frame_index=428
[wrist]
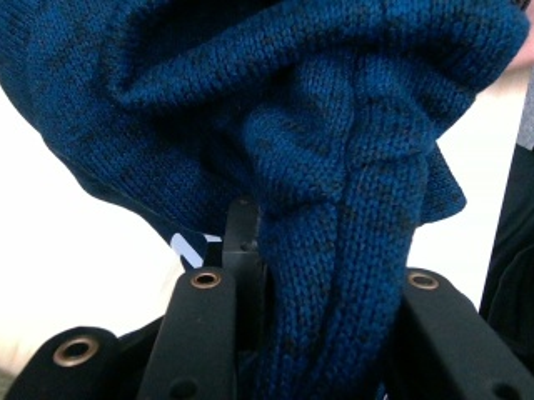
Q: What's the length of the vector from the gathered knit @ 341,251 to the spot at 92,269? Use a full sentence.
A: Going straight from the gathered knit @ 341,251 to the spot at 92,269 covers 294 millimeters.
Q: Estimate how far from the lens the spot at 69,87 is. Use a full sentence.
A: In camera coordinates, the spot at 69,87 has a depth of 90 millimeters.
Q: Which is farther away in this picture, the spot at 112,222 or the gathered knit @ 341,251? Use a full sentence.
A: Checking the spot at 112,222 against the gathered knit @ 341,251, the farther from the camera turns out to be the spot at 112,222.
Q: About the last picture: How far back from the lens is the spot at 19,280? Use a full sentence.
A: The camera sees the spot at 19,280 at a depth of 305 millimeters.
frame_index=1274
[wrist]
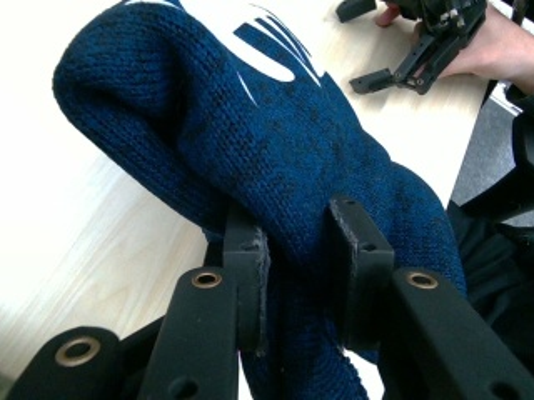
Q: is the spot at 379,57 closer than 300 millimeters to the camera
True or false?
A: False
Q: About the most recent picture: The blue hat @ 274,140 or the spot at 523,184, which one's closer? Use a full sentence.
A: Of the spot at 523,184 and the blue hat @ 274,140, the lower depth value goes to the blue hat @ 274,140.
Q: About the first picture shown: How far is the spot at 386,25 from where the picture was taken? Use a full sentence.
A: Seen from the camera, the spot at 386,25 lies at a depth of 76 millimeters.
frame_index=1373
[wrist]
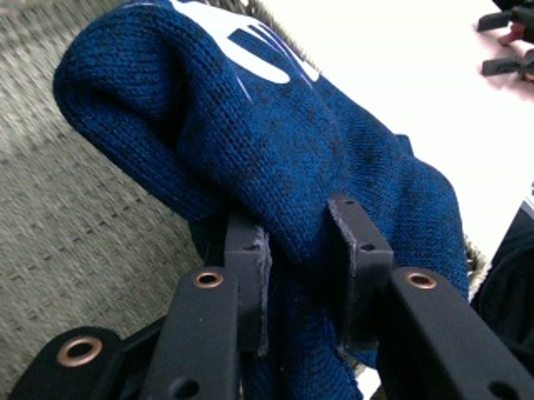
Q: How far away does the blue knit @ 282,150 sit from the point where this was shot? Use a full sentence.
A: Looking through the camera, the blue knit @ 282,150 is about 93 millimeters away.
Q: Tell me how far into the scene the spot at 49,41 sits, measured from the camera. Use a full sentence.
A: The photo places the spot at 49,41 at a depth of 296 millimeters.
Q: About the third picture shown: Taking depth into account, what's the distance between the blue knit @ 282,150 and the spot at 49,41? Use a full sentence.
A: Going straight from the blue knit @ 282,150 to the spot at 49,41 covers 300 millimeters.
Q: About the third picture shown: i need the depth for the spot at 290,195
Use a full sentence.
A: The distance between the lens and the spot at 290,195 is 90 millimeters.
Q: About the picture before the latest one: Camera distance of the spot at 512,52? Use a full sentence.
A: Relative to the camera, the spot at 512,52 sits at a depth of 360 millimeters.
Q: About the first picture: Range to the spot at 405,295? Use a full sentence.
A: Looking through the camera, the spot at 405,295 is about 72 millimeters away.
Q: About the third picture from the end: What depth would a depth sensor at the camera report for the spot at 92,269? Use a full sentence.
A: Along the camera's viewing axis, the spot at 92,269 is 309 millimeters out.
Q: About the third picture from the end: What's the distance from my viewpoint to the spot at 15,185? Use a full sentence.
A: The camera sees the spot at 15,185 at a depth of 317 millimeters.
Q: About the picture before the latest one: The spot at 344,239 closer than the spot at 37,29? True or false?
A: True
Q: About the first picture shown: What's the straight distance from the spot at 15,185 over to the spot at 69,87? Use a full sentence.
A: The segment joining the spot at 15,185 and the spot at 69,87 has a length of 287 millimeters.
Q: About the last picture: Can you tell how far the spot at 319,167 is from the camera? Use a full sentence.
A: The distance from the camera to the spot at 319,167 comes out to 105 millimeters.
